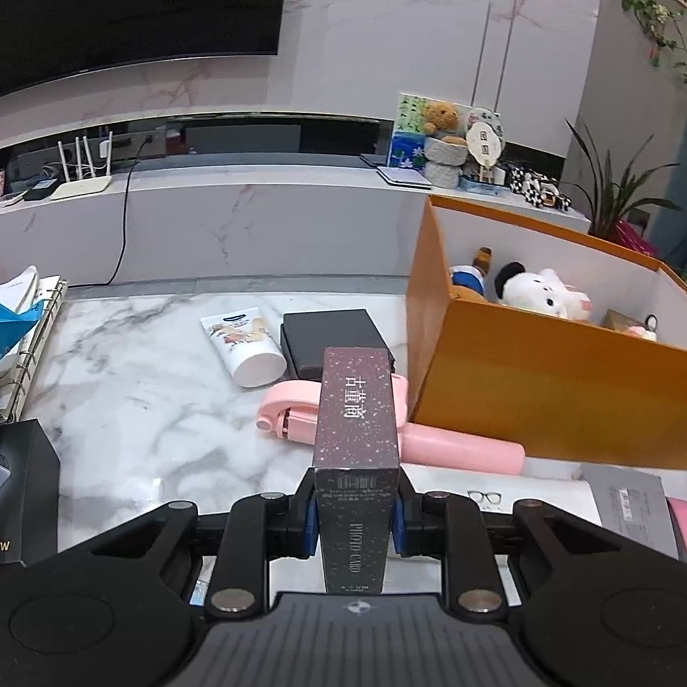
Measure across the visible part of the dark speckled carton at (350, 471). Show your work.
Physical span ≈ 2.1 cm
Edge pixels: (314, 471), (399, 471)
Apparent span = 399 − 314 = 85 px
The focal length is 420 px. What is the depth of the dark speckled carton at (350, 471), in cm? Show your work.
Distance from the camera = focal length × physical span ÷ apparent span = 420 × 2.1 ÷ 85 = 10.4 cm
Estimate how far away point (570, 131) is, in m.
1.351
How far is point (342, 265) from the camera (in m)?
1.317
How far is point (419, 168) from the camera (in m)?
1.363
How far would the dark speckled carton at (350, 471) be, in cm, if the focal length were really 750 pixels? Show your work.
Distance from the camera = focal length × physical span ÷ apparent span = 750 × 2.1 ÷ 85 = 18.5 cm
